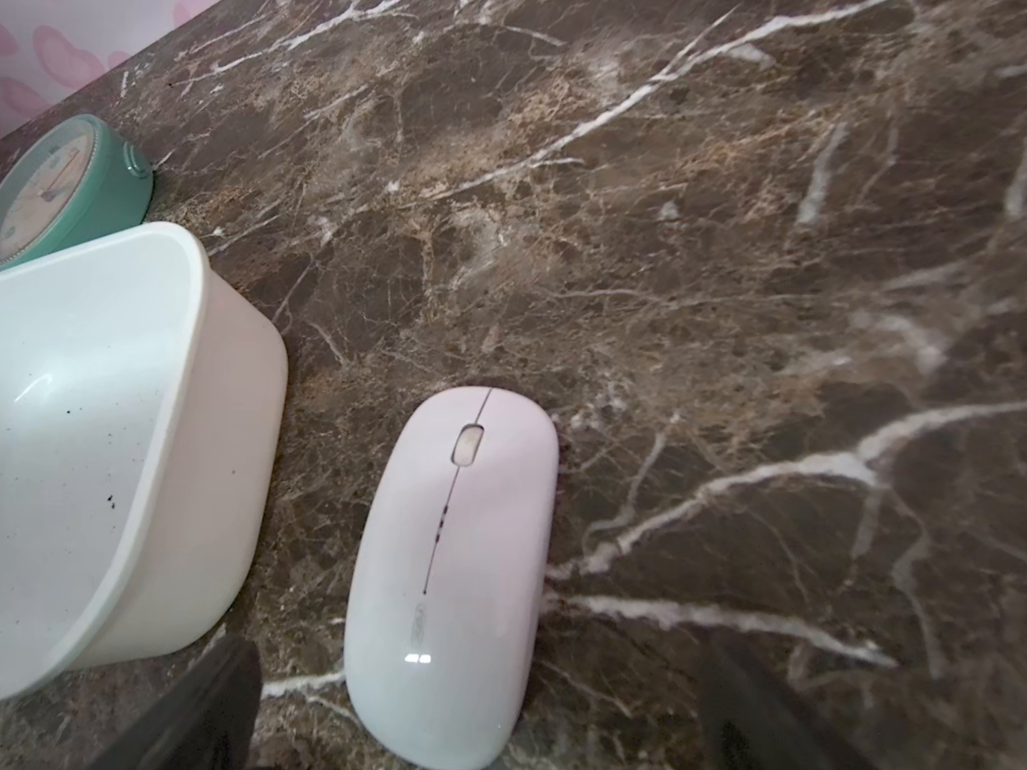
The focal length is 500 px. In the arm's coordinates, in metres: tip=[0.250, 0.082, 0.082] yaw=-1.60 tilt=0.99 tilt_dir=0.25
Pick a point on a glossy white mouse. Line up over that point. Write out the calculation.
Glossy white mouse: at (442, 615)
Spot straight below the gripper: (563, 663)
Offset right in the picture ≈ -0.026 m
Offset up in the picture ≈ 0.011 m
Picture right, in the arm's axes = (cos(yaw), sin(yaw)) = (cos(-1.60), sin(-1.60)) = (-0.029, -1.000)
Picture up, in the arm's axes = (-sin(yaw), cos(yaw)) = (1.000, -0.029)
Move = offset right × picture right + offset up × picture up = -0.026 × (-0.029, -1.000) + 0.011 × (1.000, -0.029) = (0.012, 0.026) m
Target = tip + move = (0.250, 0.082) + (0.012, 0.026) = (0.262, 0.108) m
Distance to move = √(0.012² + 0.026²) = 0.029 m
Already lined up (within 0.02 m)? 0.029 ≥ 0.02, so no
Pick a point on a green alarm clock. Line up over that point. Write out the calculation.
Green alarm clock: at (73, 194)
Spot straight below the gripper: (563, 663)
Offset right in the picture ≈ -0.287 m
Offset up in the picture ≈ 0.246 m
Picture right, in the arm's axes = (cos(yaw), sin(yaw)) = (cos(-1.60), sin(-1.60)) = (-0.029, -1.000)
Picture up, in the arm's axes = (-sin(yaw), cos(yaw)) = (1.000, -0.029)
Move = offset right × picture right + offset up × picture up = -0.287 × (-0.029, -1.000) + 0.246 × (1.000, -0.029) = (0.254, 0.280) m
Target = tip + move = (0.250, 0.082) + (0.254, 0.280) = (0.504, 0.362) m
Distance to move = √(0.254² + 0.280²) = 0.378 m
Already lined up (within 0.02 m)? 0.378 ≥ 0.02, so no
